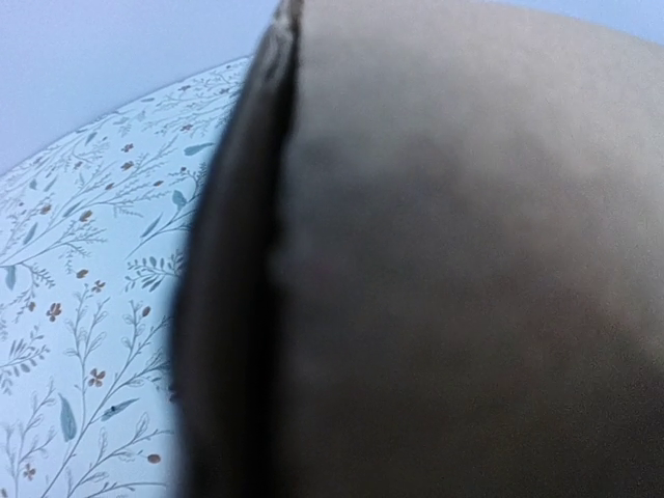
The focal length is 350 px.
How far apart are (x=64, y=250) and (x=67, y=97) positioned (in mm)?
277

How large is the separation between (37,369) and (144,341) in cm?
9.7

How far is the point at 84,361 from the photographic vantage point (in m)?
0.191

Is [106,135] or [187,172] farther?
[106,135]

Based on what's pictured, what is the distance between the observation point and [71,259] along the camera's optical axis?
0.817 feet

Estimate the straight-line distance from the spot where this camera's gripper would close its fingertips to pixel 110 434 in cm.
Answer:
15.7

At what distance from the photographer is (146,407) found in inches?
6.83

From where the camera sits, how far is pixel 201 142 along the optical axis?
0.341 m

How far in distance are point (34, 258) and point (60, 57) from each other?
289 mm

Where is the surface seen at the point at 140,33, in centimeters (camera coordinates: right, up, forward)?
(-26.3, 29.4, 38.7)

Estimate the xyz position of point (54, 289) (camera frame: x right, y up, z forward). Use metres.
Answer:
(-0.225, -0.037, 0.229)

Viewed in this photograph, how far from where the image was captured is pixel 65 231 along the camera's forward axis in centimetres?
27.2

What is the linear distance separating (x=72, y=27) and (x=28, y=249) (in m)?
0.299

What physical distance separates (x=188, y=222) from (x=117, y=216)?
79 millimetres

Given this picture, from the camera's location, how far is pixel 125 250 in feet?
0.827

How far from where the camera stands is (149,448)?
0.157 metres

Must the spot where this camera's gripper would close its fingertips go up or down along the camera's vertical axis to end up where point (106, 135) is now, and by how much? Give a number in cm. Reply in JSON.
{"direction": "up", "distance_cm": 19.3}

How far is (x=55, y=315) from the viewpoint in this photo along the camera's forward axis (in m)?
0.214

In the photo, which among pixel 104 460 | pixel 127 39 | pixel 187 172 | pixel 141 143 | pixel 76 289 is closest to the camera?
pixel 104 460

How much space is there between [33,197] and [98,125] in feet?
0.477

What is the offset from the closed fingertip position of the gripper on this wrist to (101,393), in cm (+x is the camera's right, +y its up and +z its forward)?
(-14.3, -4.1, 8.4)

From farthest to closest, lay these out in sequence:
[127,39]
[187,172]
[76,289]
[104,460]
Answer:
[127,39]
[187,172]
[76,289]
[104,460]

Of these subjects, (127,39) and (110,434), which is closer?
(110,434)

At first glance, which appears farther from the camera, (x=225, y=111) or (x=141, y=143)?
(x=225, y=111)

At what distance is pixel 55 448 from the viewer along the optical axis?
0.150 meters

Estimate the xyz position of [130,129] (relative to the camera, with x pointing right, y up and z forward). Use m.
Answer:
(-0.250, 0.145, 0.383)
